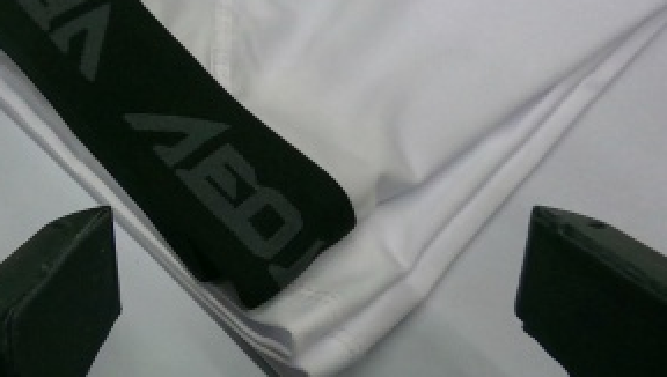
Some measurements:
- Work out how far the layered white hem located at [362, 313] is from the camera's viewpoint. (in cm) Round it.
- around 12 centimeters
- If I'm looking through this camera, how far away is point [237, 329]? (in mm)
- around 118 millimeters
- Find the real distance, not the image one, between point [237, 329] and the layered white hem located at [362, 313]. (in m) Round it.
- around 0.03 meters
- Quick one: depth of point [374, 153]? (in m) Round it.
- around 0.15 meters
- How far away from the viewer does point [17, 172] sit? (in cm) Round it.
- around 13 centimeters
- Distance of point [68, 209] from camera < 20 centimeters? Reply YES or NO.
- YES
